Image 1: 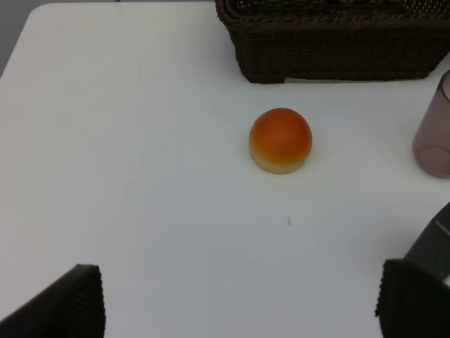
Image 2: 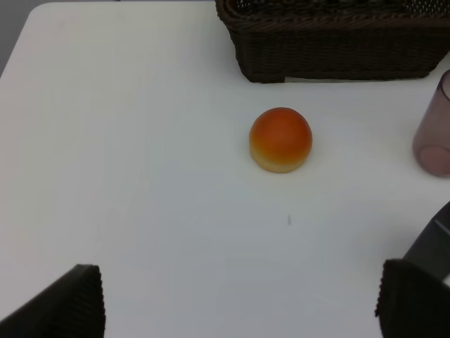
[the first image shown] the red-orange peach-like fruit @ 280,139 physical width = 6.4 cm
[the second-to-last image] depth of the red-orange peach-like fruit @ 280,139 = 42.3 cm
